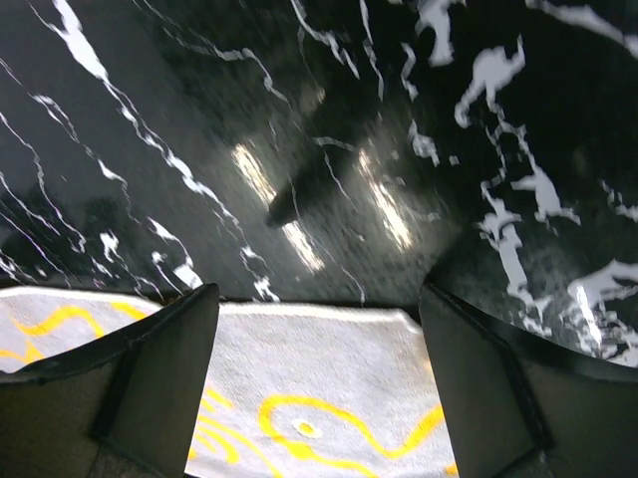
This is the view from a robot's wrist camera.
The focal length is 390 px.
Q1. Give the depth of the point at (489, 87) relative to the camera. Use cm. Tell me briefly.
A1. 10.2 cm from the camera.

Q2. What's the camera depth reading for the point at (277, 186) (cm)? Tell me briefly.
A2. Looks like 14.5 cm.

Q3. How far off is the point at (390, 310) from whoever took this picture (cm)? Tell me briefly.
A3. Looks like 16.3 cm.

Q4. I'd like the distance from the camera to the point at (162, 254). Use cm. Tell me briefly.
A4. 19.2 cm.

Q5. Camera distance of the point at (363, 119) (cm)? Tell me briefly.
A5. Looks like 11.9 cm.

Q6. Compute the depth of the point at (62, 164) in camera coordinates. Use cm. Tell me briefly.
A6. Roughly 17.7 cm.

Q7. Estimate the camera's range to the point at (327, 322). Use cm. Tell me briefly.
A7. That's 17.9 cm.

